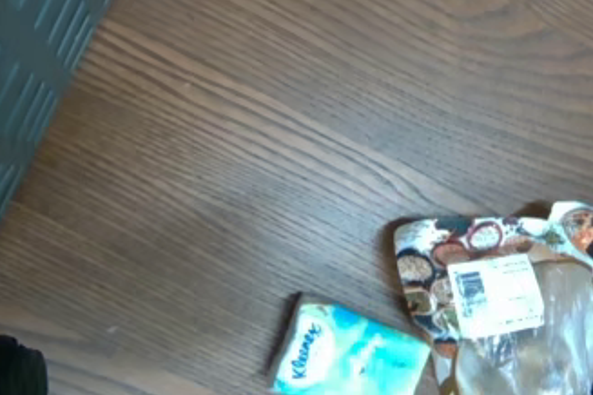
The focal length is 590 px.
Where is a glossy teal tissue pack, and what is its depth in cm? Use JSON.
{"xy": [349, 363], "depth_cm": 30.9}
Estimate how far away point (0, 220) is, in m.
0.309
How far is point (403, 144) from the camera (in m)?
0.353
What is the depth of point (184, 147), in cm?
33.1
